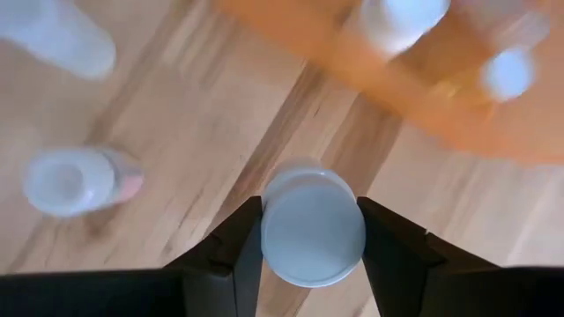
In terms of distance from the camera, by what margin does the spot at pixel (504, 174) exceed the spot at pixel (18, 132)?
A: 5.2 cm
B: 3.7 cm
A
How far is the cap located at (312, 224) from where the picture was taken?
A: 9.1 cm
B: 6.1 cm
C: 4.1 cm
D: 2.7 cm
A
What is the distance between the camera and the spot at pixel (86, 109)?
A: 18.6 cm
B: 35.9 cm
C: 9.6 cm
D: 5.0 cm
A
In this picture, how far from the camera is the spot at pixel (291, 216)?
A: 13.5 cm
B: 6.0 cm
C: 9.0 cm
C
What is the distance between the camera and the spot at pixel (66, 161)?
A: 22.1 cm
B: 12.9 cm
B
